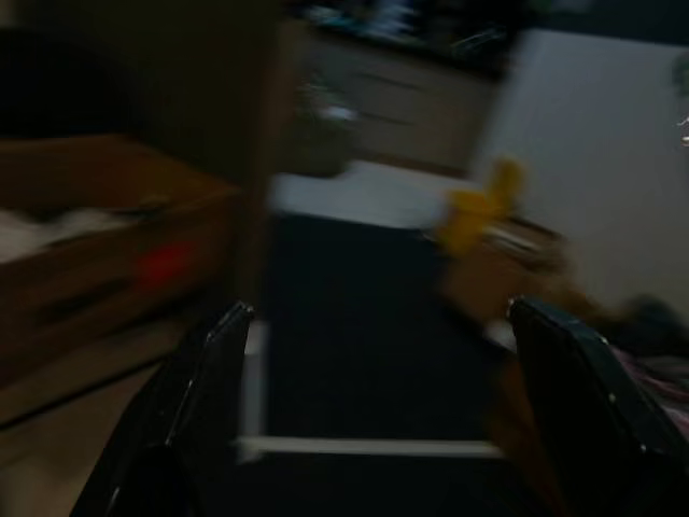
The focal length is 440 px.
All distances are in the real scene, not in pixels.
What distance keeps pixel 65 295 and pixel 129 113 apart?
51.1cm

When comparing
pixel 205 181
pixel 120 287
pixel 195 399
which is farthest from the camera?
pixel 205 181

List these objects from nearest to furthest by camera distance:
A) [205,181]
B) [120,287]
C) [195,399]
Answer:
[195,399]
[120,287]
[205,181]

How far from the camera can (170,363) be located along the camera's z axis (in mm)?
82

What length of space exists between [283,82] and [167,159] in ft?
0.956

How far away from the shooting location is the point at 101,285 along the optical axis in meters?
0.535

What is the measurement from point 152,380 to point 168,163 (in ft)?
2.683

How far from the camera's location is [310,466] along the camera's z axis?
915 mm

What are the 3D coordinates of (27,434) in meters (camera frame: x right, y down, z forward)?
(-0.626, 0.348, 0.851)

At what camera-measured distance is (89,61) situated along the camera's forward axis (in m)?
0.830

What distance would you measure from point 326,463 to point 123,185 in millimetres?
702

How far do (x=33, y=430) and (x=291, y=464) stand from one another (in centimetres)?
50.9

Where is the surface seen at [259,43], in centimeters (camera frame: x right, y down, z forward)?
(-18.2, -42.8, 89.0)

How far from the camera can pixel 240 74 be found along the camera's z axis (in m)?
0.911

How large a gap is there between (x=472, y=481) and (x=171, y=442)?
1.059 meters

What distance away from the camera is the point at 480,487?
0.962m

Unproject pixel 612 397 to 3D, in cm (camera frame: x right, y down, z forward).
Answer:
(4.3, 2.3, 7.2)

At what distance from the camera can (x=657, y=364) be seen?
978 mm

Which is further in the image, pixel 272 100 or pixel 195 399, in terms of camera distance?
pixel 272 100

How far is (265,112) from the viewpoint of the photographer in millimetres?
945

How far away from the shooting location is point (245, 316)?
0.343 feet

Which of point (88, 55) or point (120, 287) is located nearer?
point (120, 287)

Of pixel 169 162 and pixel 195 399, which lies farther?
pixel 169 162
